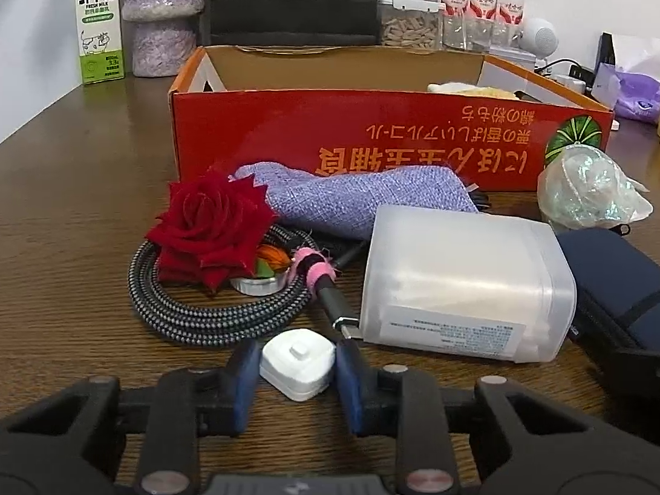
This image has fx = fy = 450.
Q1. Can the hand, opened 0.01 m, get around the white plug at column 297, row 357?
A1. Nope.

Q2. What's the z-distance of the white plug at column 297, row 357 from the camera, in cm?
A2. 15.8 cm.

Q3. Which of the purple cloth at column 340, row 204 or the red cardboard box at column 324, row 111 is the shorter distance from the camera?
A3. The purple cloth.

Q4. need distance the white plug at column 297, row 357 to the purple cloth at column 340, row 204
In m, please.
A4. 0.086 m.

